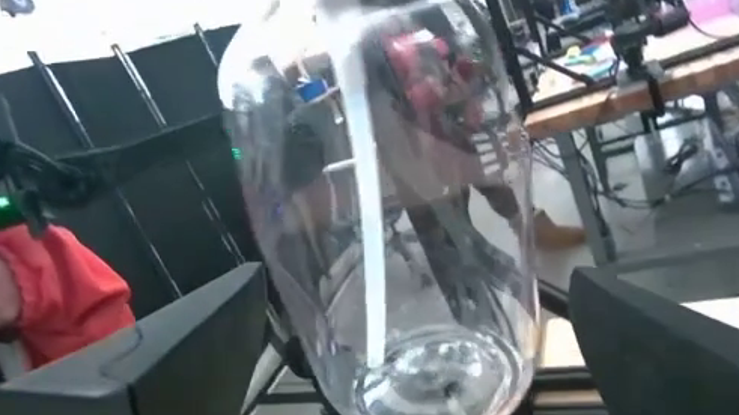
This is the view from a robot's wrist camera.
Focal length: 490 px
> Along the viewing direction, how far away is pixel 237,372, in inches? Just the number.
3
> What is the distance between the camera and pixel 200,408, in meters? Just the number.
0.07
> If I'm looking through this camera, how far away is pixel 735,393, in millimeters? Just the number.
64
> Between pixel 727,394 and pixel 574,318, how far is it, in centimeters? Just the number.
4
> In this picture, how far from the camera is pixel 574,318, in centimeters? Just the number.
10
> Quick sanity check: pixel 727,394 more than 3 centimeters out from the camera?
Yes
